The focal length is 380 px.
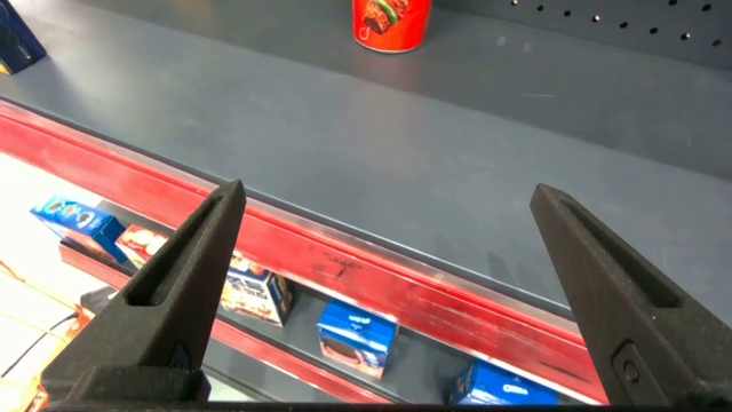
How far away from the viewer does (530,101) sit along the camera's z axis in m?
0.35

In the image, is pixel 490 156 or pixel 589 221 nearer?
pixel 589 221

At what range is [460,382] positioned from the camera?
49.9 cm

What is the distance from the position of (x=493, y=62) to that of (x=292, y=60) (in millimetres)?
202

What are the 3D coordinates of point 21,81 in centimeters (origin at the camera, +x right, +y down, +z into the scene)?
(-28.8, -10.2, 31.5)

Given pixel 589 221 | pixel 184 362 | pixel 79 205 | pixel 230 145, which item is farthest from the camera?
pixel 79 205

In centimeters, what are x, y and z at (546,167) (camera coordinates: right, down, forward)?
(15.0, -2.9, 30.4)

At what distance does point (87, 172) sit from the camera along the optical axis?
12.47 inches

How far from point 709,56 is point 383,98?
0.35 m

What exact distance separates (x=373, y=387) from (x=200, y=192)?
41.1 centimetres

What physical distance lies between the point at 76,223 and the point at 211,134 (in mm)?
491

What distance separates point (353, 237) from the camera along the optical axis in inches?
10.02

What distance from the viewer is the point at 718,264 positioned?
25.7cm

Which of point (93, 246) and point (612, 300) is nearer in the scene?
point (612, 300)

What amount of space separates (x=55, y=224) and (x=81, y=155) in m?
0.44

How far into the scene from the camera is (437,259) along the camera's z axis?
0.814 feet

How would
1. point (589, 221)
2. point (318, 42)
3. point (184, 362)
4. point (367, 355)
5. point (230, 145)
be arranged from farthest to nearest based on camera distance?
point (367, 355), point (318, 42), point (230, 145), point (589, 221), point (184, 362)

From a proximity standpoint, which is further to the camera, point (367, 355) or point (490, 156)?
point (367, 355)

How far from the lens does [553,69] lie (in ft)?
1.25

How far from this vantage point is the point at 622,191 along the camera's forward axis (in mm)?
293

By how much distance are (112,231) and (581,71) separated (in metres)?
0.72

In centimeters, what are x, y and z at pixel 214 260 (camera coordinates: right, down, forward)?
(-3.9, 1.5, 9.7)

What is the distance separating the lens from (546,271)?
24.5 centimetres
